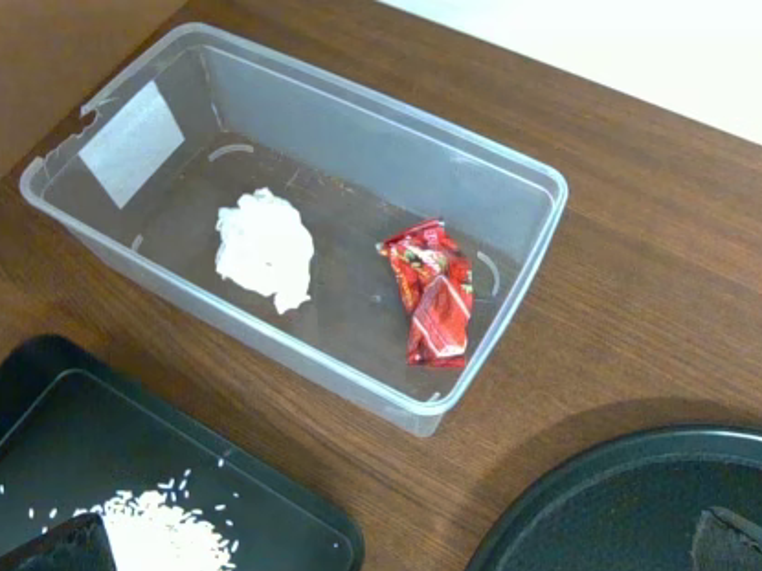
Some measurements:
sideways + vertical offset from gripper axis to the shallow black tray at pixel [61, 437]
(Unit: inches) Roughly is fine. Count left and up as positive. 9, -7
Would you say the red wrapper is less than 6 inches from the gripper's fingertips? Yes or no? No.
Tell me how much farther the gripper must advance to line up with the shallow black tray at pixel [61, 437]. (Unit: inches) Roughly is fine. 10
